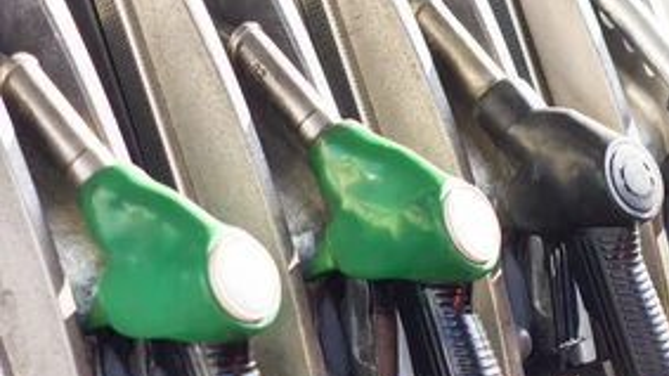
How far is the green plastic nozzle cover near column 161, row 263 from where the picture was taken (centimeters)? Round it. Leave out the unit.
202
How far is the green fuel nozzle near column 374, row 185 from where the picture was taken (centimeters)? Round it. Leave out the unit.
214
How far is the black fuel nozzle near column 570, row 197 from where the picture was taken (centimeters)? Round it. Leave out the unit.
222
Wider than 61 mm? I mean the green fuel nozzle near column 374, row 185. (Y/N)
Y
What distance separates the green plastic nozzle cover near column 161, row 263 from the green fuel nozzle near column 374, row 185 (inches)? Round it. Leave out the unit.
8
